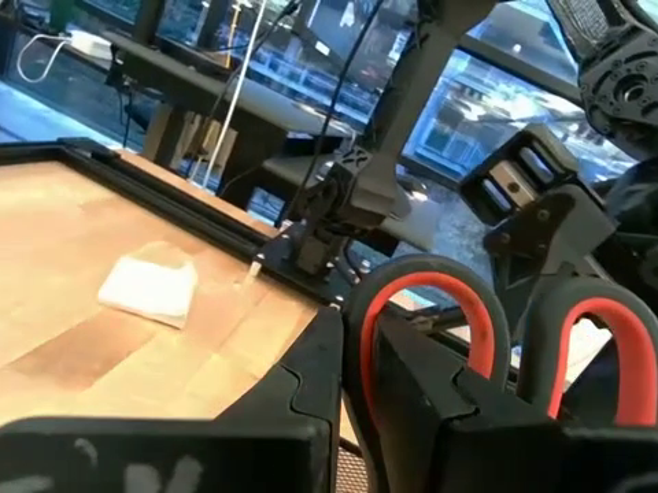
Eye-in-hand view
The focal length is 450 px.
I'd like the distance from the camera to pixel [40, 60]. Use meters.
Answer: 1.756 m.
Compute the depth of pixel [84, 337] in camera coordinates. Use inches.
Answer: 12.5 in.
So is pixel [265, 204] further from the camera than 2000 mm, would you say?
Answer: No.
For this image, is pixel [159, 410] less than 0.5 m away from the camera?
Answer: Yes.
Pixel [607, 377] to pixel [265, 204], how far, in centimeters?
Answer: 75.2 cm.
